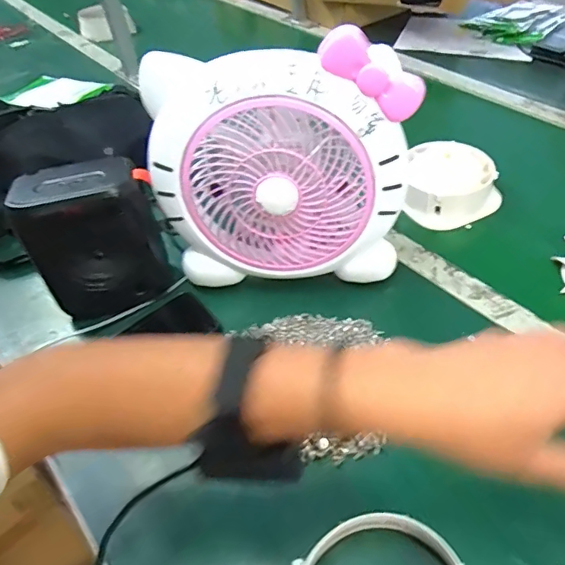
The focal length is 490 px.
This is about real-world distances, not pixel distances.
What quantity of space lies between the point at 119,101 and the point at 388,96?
17.05 inches

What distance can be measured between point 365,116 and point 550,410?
289 mm

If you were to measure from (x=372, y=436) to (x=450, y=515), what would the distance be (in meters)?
0.085

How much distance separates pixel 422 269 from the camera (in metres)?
0.571

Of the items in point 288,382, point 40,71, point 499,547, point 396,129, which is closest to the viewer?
point 288,382

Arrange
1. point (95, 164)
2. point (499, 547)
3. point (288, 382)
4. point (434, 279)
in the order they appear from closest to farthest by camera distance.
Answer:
point (288, 382) → point (499, 547) → point (95, 164) → point (434, 279)

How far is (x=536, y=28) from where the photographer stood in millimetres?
915

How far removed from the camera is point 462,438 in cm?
27.3

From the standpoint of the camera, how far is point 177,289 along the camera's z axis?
58.0cm

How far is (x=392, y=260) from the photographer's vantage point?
0.548 metres

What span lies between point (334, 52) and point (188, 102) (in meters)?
0.137

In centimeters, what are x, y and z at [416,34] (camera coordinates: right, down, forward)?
(29.6, -55.0, 101.0)

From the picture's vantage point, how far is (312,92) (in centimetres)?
42.3

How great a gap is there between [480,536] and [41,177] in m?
0.492

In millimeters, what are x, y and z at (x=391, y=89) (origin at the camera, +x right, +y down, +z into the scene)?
(99, -175, 421)

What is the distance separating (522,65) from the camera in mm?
903

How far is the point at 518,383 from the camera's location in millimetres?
268

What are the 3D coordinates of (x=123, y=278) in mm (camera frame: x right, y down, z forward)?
(-165, -8, 557)

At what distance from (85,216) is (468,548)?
433mm

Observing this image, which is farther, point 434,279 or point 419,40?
point 419,40

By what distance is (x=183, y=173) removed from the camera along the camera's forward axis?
48.0 cm

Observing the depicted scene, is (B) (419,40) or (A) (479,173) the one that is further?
(B) (419,40)

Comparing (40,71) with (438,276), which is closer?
(438,276)
